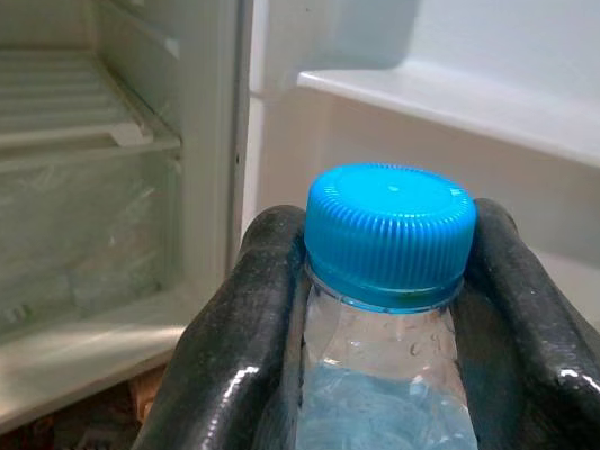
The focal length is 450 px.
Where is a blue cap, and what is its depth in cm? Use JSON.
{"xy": [388, 228], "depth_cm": 6.8}
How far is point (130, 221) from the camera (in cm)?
54.9
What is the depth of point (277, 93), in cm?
30.8
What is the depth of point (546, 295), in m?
0.07
